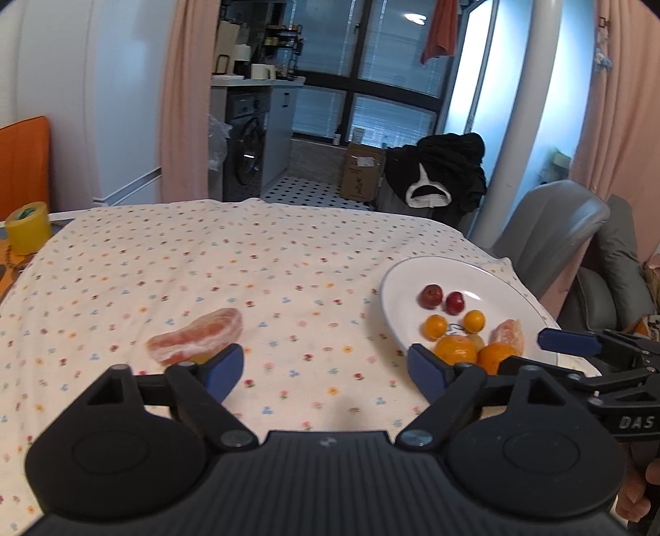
Need depth of the spot at pixel (191, 413) from the camera. No need to be exact.
=> 7 cm
How far apart are the spot at pixel (191, 413) and the spot at pixel (352, 288) in real space, point to point? No need to be exact.
=> 27 cm
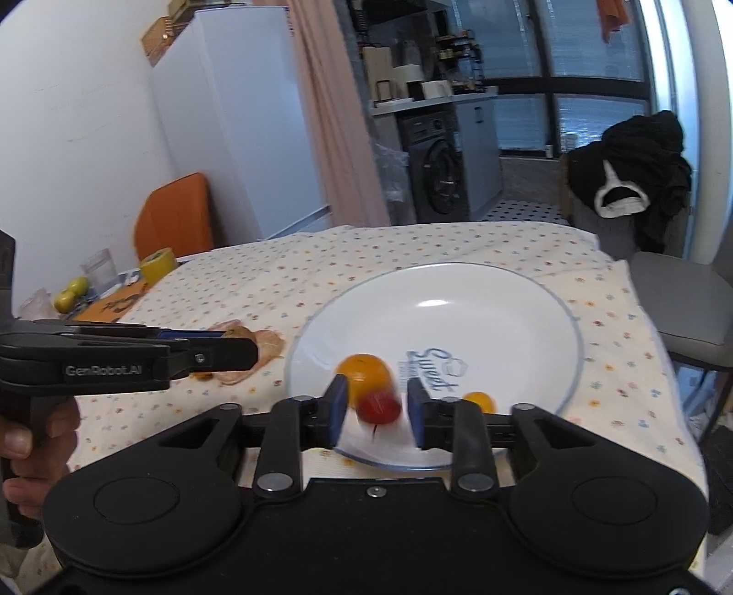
Need depth of the spot at pixel (390, 166) from the camera. No need to be exact.
=> 148 cm
How far apart are the spot at pixel (390, 166) and the spot at pixel (297, 103) in real space, point to point? No need to be exact.
=> 55 cm
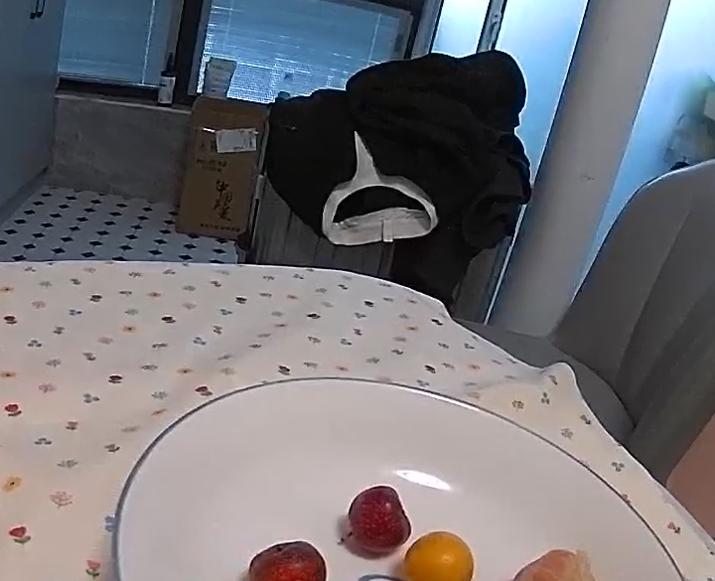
Need depth of the spot at pixel (325, 312) from the camera. No need to be exact.
=> 46 cm
How far apart are the spot at pixel (466, 103) and the spot at pixel (581, 177) in real space, point to point? No need to be exact.
=> 23 cm
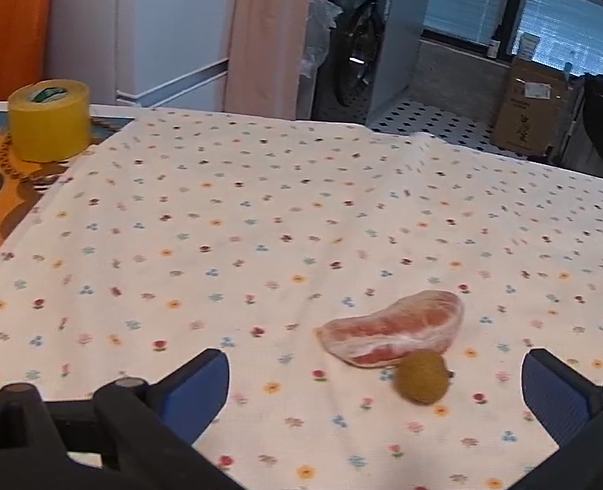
Need depth of the spot at pixel (442, 24) from the camera. No need to be exact.
=> 261 cm
How far apart are the spot at pixel (81, 285) and the spot at pixel (290, 178) in real space, point to point? No need to be exact.
=> 21 cm
